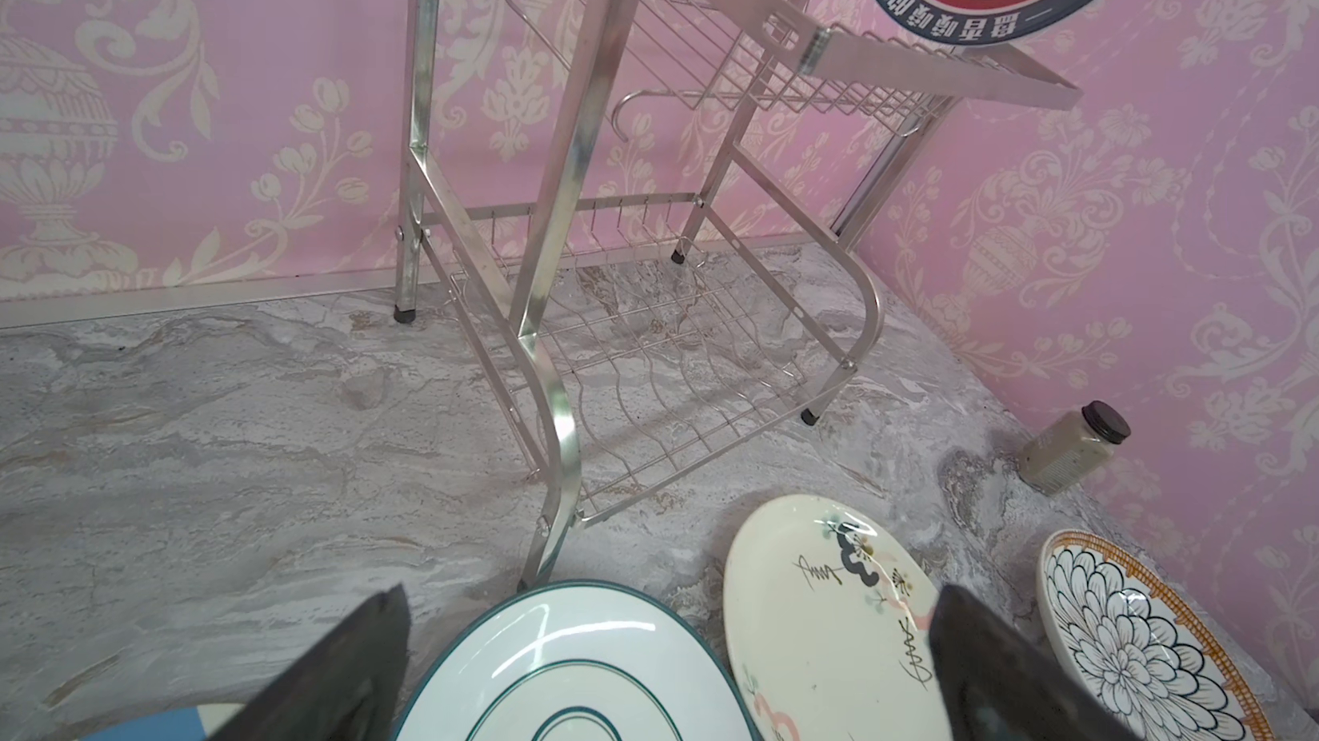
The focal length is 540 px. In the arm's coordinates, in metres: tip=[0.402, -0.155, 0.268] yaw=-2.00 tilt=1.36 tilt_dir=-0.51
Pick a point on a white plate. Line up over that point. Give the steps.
White plate: pixel (576, 699)
Spot straight below the gripper: below the image
Gap right in the image ≈ 0.047 m
Gap up in the image ≈ 0.061 m
Image right, in the arm's axes = (cos(yaw), sin(yaw)) = (cos(-2.00), sin(-2.00)) = (-0.416, -0.909)
Image up, in the arm's axes = (-sin(yaw), cos(yaw)) = (0.909, -0.416)
Move = gap right * image right + gap up * image up = 0.047 * (-0.416, -0.909) + 0.061 * (0.909, -0.416) = (0.036, -0.068) m
Goal = tip + move = (0.402, -0.155) + (0.036, -0.068) = (0.438, -0.223) m
Distance to move = sqrt(0.036^2 + (-0.068)^2) = 0.077 m
Lined up before the move (within 0.02 m)? 0.077 >= 0.02, so no
